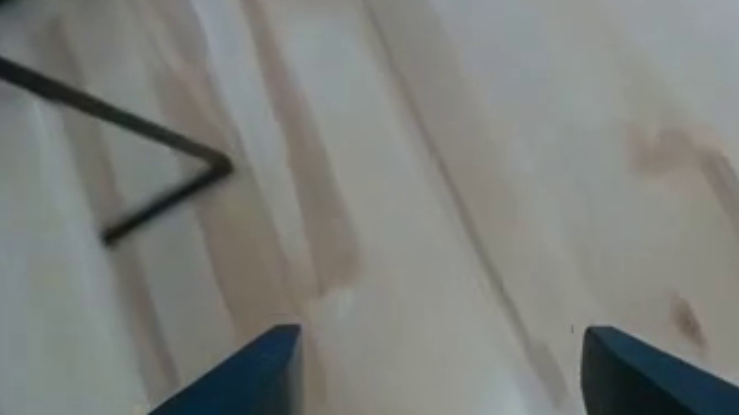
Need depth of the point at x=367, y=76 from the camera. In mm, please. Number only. 398
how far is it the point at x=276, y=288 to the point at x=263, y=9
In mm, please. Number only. 165
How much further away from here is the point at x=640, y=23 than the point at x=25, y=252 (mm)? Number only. 78
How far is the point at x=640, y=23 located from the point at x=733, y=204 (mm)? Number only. 98
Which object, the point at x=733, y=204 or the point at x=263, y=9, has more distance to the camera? point at x=263, y=9
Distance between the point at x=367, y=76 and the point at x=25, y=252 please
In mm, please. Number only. 201
